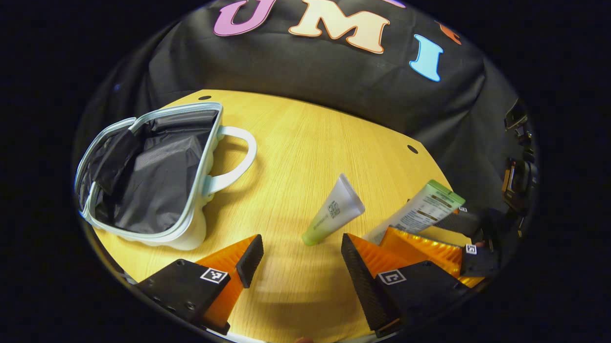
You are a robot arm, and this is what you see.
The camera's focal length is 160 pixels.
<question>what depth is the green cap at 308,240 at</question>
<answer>18 cm</answer>
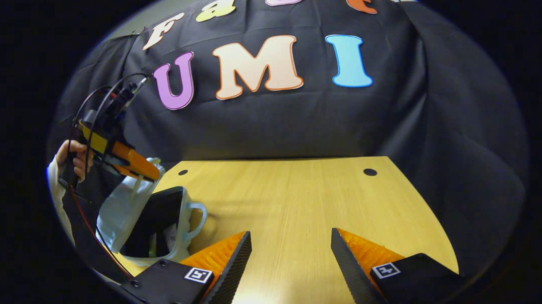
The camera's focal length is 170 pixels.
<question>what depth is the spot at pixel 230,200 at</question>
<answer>51 cm</answer>
